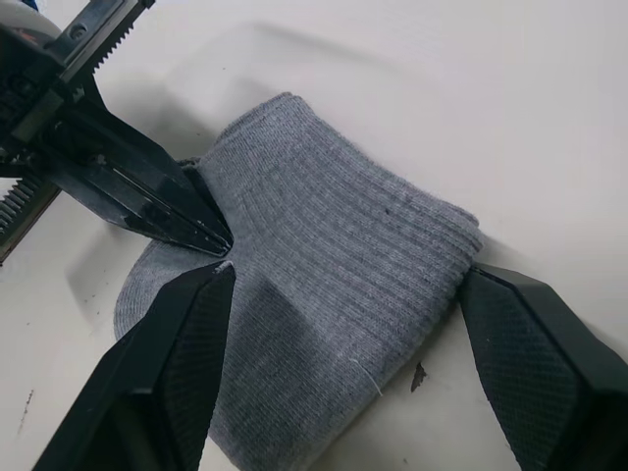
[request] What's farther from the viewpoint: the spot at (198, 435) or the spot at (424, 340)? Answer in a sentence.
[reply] I'd go with the spot at (424, 340).
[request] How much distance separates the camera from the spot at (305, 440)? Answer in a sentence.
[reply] I'd estimate 90 mm.
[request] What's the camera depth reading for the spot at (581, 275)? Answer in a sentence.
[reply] It's roughly 89 mm from the lens.
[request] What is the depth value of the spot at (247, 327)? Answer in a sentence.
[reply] The spot at (247, 327) sits about 104 mm away.
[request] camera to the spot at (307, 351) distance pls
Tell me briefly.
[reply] 97 mm from the camera.
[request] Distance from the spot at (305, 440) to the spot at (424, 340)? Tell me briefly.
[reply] 38 mm
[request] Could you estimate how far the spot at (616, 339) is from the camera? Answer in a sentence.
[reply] It's about 82 mm away.
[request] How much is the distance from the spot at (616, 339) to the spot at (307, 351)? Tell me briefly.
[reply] About 69 mm.
